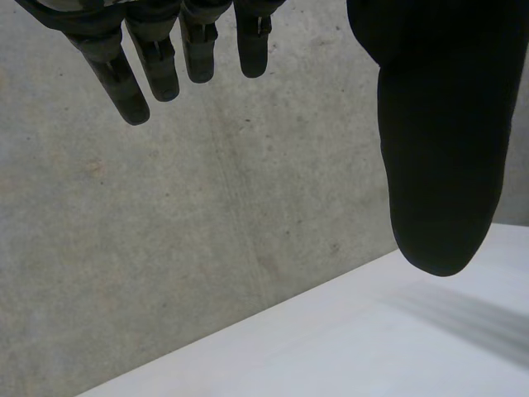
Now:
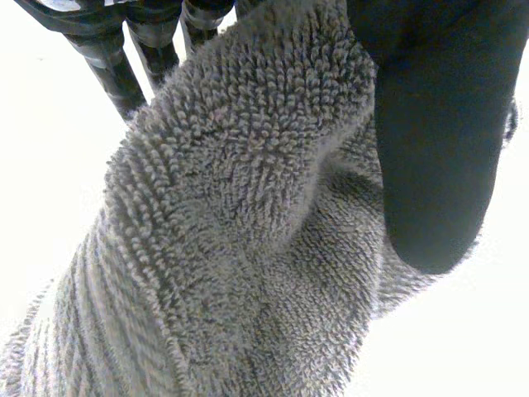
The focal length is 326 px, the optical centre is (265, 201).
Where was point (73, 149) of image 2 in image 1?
out of view
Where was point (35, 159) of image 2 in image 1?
out of view
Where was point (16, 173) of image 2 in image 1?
out of view
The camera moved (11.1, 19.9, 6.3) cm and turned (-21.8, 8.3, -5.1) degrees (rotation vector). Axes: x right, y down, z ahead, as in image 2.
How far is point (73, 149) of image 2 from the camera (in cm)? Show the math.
Match in image 1: out of view, so can't triangulate
Estimated depth ≈ 51.2 cm
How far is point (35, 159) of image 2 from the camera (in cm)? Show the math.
Match in image 1: out of view, so can't triangulate
Estimated depth ≈ 49.3 cm
